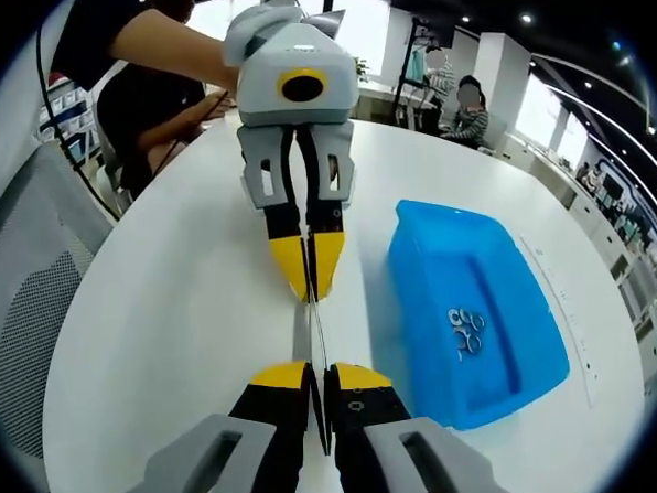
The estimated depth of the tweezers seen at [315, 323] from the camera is 15.2 centimeters.
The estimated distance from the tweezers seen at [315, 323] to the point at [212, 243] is 11.9 centimeters.
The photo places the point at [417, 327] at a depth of 13.6 centimeters.
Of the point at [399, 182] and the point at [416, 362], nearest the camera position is the point at [416, 362].
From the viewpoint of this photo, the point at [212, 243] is 19.3 centimeters away.
